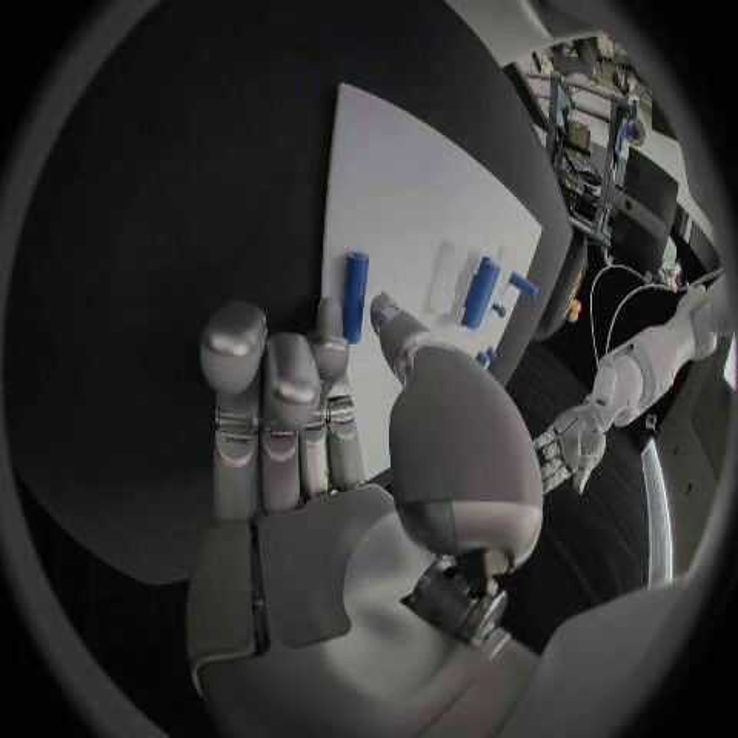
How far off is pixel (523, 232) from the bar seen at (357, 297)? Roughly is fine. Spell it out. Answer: Twenty-seven centimetres
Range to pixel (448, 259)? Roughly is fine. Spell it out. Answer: Seventeen centimetres
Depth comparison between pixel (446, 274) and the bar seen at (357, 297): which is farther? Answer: Pixel (446, 274)
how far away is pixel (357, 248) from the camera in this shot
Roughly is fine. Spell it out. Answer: Twelve centimetres
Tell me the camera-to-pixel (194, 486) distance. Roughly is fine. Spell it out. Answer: Fifteen centimetres
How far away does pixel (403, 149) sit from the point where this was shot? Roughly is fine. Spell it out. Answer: Ten centimetres
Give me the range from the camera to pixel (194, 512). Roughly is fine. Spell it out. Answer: Seventeen centimetres
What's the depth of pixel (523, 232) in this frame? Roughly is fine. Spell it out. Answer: Twenty-one centimetres
